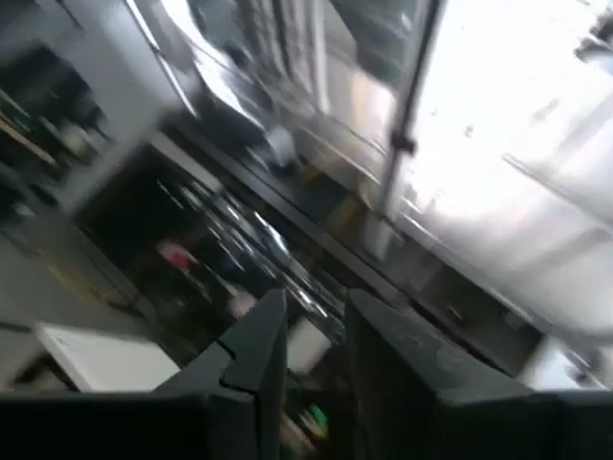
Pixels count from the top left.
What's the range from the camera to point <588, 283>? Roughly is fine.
2.94 m
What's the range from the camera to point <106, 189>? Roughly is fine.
4.83 m
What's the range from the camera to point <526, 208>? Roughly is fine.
2.79 m
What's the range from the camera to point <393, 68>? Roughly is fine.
2.77 m
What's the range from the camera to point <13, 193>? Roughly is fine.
3.22 m
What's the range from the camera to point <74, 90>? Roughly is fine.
3.77 m
